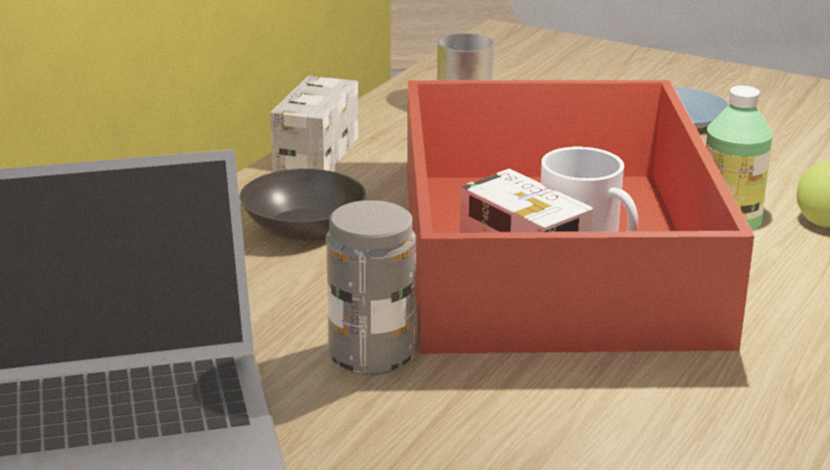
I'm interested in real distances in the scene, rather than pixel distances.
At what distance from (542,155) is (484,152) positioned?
0.07 metres

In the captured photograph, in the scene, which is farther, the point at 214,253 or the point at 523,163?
the point at 523,163

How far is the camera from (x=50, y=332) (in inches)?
50.47

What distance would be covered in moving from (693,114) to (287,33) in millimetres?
592

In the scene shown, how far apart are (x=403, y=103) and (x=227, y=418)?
0.78 meters

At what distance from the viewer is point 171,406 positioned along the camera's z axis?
1237mm

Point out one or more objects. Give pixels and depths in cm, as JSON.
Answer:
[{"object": "bottle", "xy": [743, 151], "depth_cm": 153.5}, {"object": "bowl", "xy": [299, 201], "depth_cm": 161.4}]

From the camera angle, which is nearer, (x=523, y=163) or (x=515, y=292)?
(x=515, y=292)

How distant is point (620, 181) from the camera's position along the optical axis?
1.48 m

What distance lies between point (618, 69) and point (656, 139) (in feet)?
1.24

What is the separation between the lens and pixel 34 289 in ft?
4.19

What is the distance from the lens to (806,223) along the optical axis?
1.60 metres

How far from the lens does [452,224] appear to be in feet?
5.19

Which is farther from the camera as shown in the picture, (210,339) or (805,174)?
(805,174)

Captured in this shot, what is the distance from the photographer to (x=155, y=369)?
50.81 inches

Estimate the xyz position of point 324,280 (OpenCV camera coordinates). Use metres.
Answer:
(-0.092, 0.046, 1.470)

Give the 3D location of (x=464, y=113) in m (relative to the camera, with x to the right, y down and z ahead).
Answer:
(0.057, -0.140, 1.657)

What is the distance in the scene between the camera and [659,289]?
1322mm
